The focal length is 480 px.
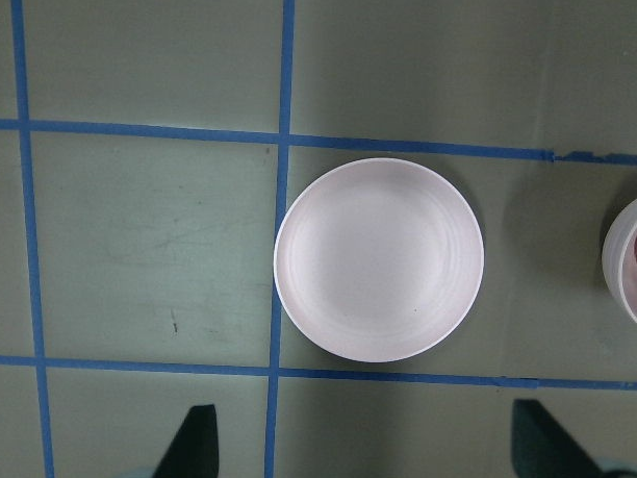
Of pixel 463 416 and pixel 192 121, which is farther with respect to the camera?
pixel 463 416

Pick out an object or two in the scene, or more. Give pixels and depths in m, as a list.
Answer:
- flat pink plate (378,257): 0.475 m

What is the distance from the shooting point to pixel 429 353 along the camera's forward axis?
503 mm

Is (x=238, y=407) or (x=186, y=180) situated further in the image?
(x=238, y=407)

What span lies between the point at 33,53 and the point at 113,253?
0.19 meters

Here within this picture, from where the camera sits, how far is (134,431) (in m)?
0.52

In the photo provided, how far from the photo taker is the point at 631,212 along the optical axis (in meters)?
0.43

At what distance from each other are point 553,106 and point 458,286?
0.19 m

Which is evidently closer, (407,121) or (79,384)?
(407,121)

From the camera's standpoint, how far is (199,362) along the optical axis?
50.3 cm

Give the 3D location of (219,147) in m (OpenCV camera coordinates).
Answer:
(-0.094, -0.086, 0.455)

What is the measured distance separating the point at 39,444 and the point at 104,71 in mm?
398

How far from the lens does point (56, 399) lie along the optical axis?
0.51 m

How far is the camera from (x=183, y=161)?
1.500ft

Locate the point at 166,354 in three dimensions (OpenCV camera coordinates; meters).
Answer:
(-0.158, 0.120, 0.500)

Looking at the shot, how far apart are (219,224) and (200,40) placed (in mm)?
169

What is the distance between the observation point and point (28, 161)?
456 millimetres

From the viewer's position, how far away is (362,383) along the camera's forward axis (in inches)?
20.09
